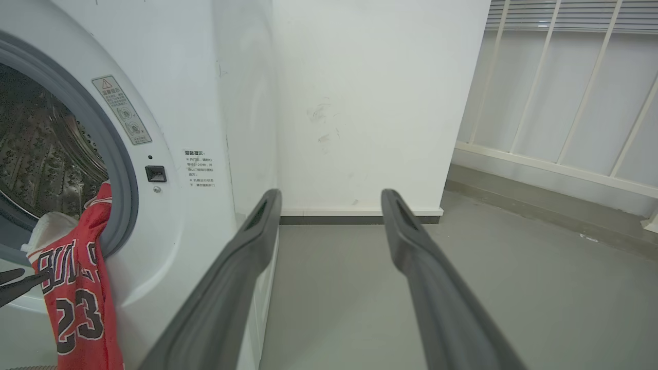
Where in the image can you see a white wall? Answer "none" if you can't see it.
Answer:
(360, 103)
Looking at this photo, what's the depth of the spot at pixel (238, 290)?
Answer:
I'd estimate 7.0 centimetres.
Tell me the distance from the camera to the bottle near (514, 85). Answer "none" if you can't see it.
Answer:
none
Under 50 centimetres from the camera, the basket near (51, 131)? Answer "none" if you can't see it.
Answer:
none
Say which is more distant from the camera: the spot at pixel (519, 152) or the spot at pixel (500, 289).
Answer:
The spot at pixel (519, 152) is further away.
